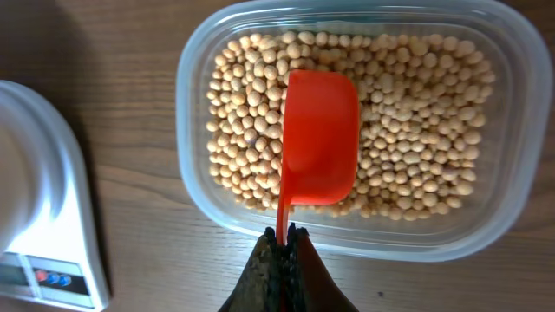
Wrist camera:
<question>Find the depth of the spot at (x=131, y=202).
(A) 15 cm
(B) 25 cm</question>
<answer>B</answer>
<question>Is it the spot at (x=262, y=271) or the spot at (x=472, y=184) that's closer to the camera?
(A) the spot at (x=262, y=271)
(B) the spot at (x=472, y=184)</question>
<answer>A</answer>
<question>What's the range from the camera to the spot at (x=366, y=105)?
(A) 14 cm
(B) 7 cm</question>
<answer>A</answer>
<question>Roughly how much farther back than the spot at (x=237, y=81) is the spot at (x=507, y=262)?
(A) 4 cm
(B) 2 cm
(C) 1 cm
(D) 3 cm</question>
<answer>A</answer>
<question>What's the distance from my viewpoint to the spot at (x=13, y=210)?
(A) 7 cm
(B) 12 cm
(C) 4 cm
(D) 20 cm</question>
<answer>D</answer>
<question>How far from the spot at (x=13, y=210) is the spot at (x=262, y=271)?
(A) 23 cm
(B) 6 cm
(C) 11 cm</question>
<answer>A</answer>
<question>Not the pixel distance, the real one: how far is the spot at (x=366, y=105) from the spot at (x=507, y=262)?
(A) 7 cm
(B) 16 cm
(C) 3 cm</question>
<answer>B</answer>
